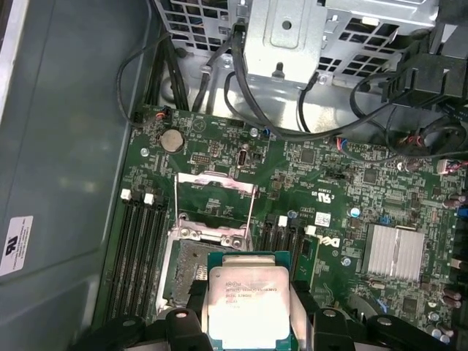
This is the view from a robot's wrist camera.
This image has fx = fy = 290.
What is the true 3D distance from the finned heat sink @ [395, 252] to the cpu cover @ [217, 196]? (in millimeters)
160

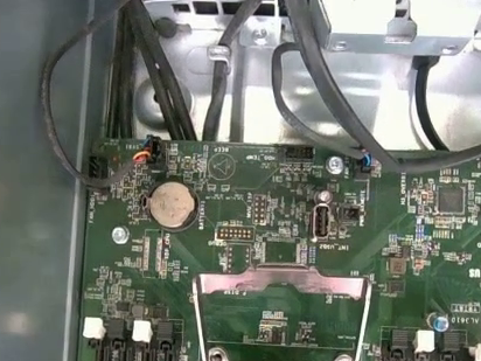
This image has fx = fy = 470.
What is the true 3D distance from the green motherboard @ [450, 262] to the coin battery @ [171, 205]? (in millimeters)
125

